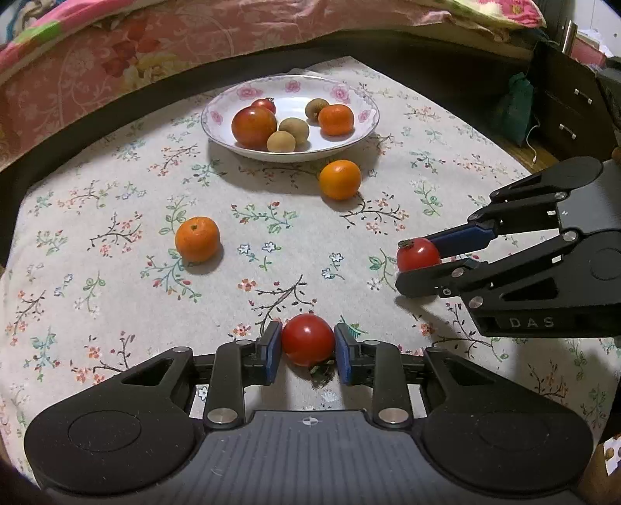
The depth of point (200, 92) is 0.329 m.
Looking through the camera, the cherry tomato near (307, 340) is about 0.138 m away.
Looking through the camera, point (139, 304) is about 0.171 m away.
